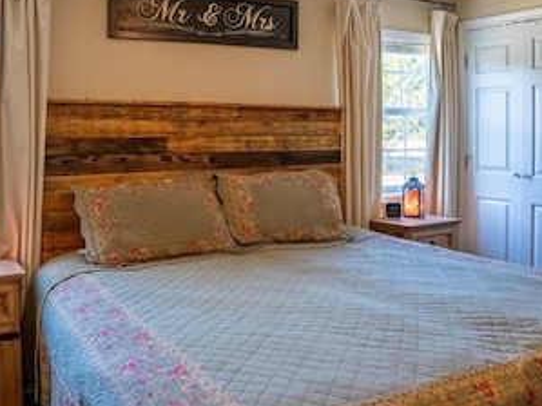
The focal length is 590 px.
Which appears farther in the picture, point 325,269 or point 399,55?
point 399,55

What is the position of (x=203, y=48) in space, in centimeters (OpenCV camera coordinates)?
(-40, -92, 343)

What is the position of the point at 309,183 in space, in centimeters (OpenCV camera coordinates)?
(21, -11, 335)

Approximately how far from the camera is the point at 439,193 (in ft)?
14.5

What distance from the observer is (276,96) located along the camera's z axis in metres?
3.72

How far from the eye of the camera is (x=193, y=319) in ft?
6.34

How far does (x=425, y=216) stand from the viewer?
13.7ft

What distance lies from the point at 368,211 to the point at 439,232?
47 cm

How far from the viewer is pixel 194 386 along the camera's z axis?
1476mm

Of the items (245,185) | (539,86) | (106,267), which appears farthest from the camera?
(539,86)

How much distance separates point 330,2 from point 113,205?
207cm

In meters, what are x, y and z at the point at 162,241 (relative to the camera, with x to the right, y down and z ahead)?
(-0.51, 0.17, 2.75)

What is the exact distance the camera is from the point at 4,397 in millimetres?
2604

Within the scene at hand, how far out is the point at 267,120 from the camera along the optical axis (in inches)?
142

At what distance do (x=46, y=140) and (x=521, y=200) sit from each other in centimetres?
312

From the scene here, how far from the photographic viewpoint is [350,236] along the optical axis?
3.29 metres

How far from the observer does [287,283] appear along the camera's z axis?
2.39m

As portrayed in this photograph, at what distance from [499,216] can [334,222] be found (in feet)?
5.47

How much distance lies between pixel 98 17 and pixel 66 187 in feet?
3.07

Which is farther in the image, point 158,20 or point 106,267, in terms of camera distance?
point 158,20

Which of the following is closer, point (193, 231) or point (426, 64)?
point (193, 231)

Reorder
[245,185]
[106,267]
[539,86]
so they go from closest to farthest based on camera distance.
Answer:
[106,267] < [245,185] < [539,86]

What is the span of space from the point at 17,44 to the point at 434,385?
237 centimetres
